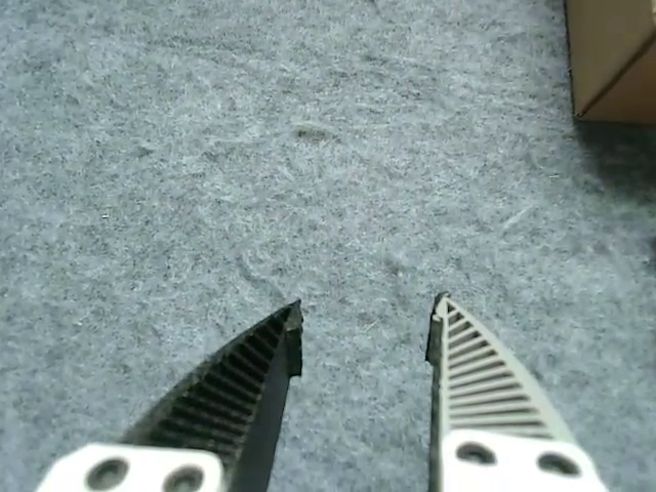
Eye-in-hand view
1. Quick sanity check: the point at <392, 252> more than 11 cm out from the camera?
yes
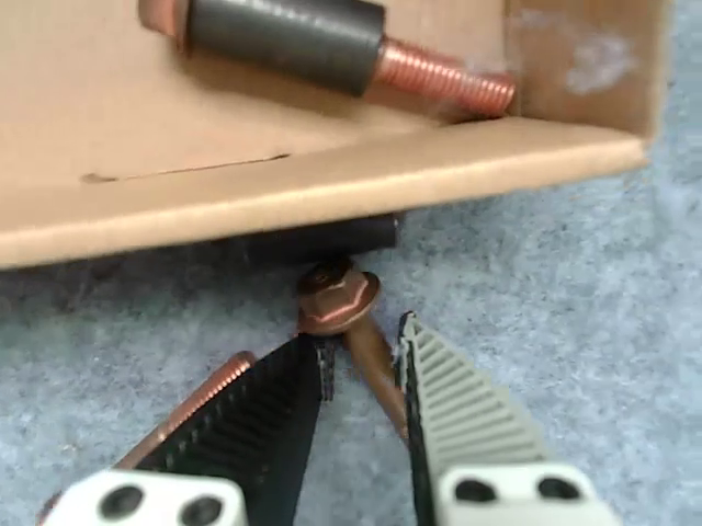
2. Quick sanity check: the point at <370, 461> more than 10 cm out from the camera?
yes
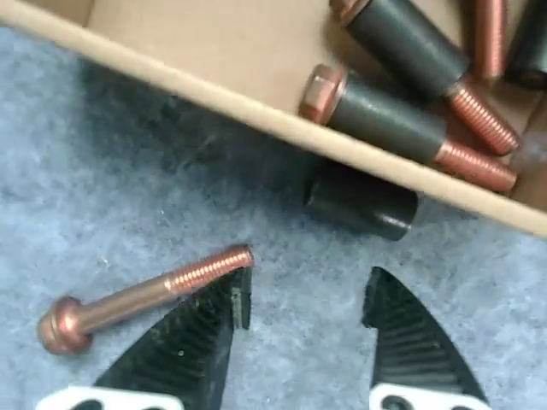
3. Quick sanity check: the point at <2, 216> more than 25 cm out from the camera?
no
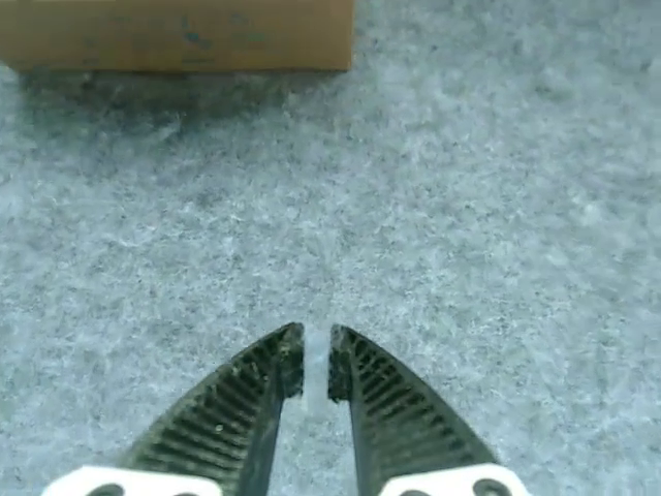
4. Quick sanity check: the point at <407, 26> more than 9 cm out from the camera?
yes
